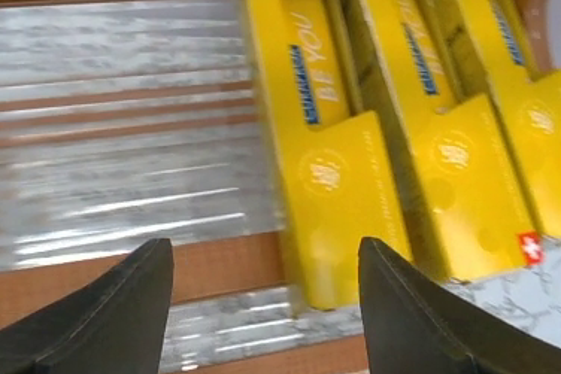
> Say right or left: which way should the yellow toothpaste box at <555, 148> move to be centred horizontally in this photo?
Left
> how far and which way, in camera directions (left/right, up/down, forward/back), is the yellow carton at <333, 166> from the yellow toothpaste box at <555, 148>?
8.0 cm left, 0.7 cm down and 1.7 cm back
